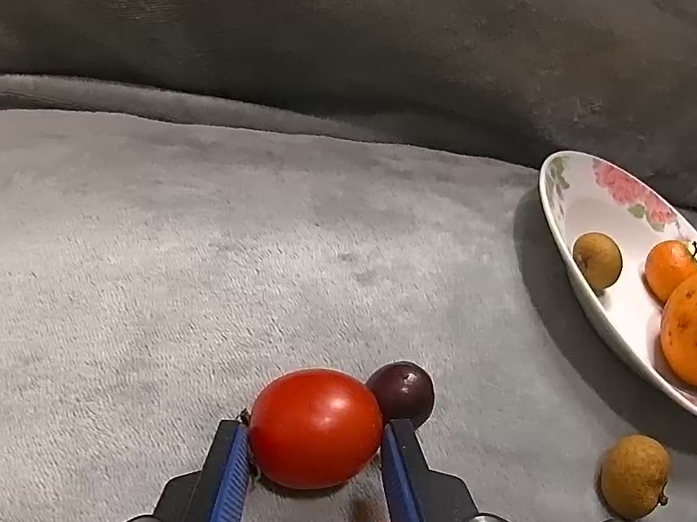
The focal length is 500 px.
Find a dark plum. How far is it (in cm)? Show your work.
Position in the image: (404, 391)
Opposite edges: (390, 364), (420, 426)
Apparent size = sqrt((420 - 390)^2 + (426 - 364)^2) = 69 px
Real size ≈ 2.0 cm
Distance = focal length * real size / apparent size = 500 * 2.0 / 69 = 14.5 cm
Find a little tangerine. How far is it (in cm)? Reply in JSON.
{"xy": [667, 265], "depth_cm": 22.9}
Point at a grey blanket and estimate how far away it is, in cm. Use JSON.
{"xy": [41, 269], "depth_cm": 14.2}
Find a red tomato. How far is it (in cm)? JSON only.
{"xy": [316, 428], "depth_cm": 11.3}
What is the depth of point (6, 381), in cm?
11.8
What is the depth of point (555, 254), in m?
0.23
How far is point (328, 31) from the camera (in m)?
0.20
